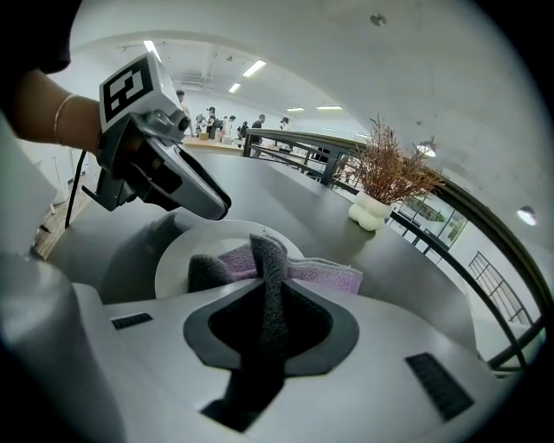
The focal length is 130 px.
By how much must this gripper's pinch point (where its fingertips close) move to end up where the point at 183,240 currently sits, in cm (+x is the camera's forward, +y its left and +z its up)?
(2.3, 9.5, 2.7)

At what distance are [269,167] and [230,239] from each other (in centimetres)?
62.2

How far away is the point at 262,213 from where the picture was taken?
9.92 inches

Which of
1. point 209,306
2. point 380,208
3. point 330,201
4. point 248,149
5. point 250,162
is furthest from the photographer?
point 248,149

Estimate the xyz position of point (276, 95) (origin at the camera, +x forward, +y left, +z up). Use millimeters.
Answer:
(4215, -113, 4971)

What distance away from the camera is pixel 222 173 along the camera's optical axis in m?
0.416

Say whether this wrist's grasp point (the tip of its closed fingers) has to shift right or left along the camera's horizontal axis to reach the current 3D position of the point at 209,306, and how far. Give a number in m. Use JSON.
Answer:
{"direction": "left", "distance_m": 0.029}

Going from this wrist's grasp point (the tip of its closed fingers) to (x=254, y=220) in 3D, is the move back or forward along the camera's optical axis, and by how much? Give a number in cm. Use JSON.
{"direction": "forward", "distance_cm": 12.0}

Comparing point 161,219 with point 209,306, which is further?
point 161,219

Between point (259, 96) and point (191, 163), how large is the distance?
21.312ft

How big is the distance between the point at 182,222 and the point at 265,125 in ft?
20.134

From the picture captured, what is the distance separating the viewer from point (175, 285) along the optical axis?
0.091 m

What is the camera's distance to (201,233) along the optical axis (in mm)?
146

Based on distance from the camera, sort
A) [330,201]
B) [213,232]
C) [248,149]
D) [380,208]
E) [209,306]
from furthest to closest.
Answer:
[248,149]
[330,201]
[380,208]
[213,232]
[209,306]

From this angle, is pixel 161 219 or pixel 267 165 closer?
pixel 161 219

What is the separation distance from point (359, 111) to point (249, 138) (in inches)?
111.25

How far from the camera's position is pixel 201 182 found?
4.49 inches

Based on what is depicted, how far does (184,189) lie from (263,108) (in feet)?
22.586

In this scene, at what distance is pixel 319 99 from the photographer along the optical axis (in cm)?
367.7

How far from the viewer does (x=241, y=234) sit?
0.165 meters

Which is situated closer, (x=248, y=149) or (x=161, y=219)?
(x=161, y=219)

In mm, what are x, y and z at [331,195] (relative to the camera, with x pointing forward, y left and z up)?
(519, -240, 92)

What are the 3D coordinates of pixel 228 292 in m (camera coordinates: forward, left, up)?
(0.075, 0.029, -0.049)

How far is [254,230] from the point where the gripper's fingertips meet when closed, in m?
0.077

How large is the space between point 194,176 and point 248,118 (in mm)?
6624

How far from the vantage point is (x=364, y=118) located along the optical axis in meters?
2.476

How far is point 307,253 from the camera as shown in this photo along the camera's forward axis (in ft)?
0.608
